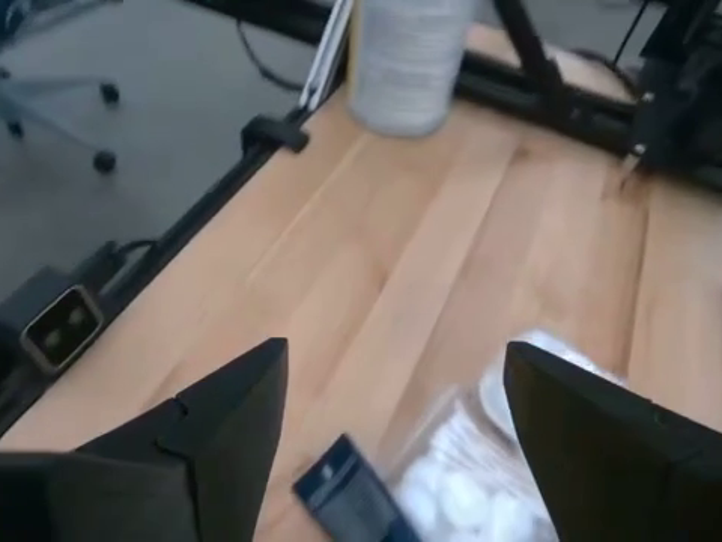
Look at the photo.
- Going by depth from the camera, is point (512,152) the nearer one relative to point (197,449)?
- no
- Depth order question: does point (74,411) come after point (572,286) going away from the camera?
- no
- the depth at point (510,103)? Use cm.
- approx. 48.3 centimeters
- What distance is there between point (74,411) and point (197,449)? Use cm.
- approx. 26.9 centimeters
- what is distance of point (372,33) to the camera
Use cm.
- approx. 38.9 centimeters
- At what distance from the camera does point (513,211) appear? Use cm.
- approx. 41.2 centimeters
